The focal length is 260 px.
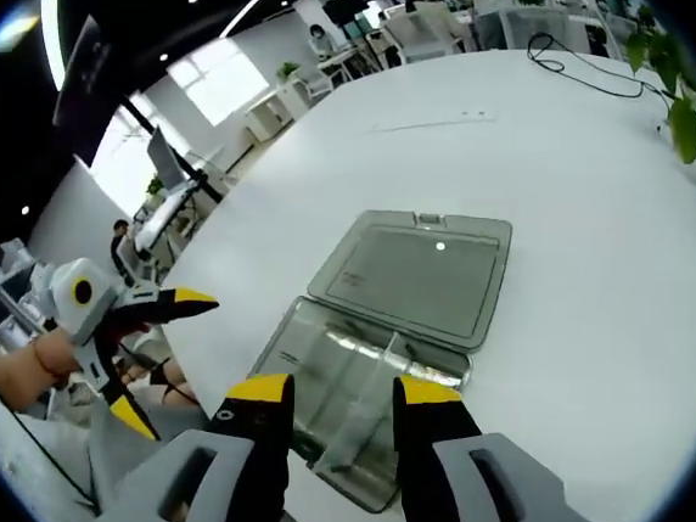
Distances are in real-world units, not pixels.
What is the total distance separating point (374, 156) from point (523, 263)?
31.9 centimetres

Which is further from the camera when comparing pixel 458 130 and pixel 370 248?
pixel 458 130

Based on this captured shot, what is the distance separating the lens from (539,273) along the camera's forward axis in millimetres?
177

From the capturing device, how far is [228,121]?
13.395ft

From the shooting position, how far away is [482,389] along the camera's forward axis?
15.3 centimetres

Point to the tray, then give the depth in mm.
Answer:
[361,416], 153 mm

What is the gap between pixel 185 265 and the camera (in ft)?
1.938

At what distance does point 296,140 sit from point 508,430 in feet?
2.725

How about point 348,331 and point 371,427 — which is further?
point 348,331

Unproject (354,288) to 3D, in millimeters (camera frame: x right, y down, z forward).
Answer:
(6, 25, 233)

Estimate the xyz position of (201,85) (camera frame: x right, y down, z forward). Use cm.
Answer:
(-279.6, -337.5, 349.0)

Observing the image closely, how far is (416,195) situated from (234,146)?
5114mm

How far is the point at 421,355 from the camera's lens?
0.595 feet

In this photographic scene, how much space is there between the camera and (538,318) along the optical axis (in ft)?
0.521

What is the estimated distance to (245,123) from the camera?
4318 millimetres

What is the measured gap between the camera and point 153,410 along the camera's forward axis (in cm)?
21.4

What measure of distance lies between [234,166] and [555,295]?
5241 mm
